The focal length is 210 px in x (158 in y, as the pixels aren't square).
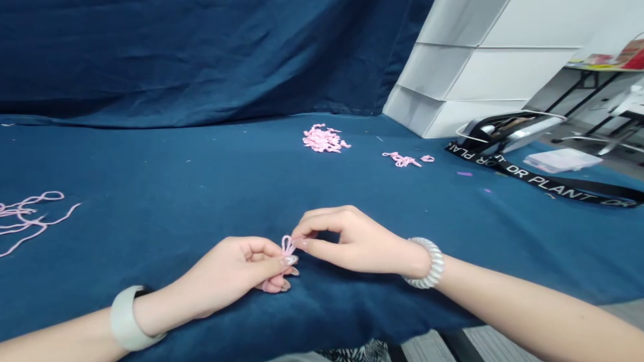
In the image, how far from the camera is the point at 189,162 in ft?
1.31

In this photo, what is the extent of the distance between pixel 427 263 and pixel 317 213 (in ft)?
0.36

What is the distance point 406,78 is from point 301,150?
0.42 metres

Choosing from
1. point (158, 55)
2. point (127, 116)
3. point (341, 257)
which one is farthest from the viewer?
point (127, 116)

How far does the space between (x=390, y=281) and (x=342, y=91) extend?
655 millimetres

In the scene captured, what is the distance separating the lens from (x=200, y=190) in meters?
0.34

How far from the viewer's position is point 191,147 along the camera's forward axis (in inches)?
17.69

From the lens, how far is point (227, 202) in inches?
12.69

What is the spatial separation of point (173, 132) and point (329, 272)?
571 millimetres

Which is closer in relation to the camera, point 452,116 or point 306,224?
point 306,224

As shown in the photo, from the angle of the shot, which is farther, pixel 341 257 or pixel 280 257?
pixel 280 257

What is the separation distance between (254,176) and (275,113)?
1.195 ft

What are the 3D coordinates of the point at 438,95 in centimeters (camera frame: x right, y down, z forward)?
(26.5, -26.5, 53.1)

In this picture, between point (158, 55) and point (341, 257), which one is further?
point (158, 55)

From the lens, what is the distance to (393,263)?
7.74 inches

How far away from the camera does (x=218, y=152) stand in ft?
1.45

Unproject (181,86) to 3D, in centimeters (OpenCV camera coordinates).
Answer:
(-36.0, -32.3, 48.1)

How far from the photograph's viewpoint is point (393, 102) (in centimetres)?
70.7

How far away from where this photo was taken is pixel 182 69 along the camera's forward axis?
0.45 m

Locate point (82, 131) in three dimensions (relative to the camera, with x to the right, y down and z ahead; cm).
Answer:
(-63.7, -17.5, 45.9)

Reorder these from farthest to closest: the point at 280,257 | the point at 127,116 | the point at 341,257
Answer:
1. the point at 127,116
2. the point at 280,257
3. the point at 341,257

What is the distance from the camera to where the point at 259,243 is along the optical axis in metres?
0.22

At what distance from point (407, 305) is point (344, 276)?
0.225 ft
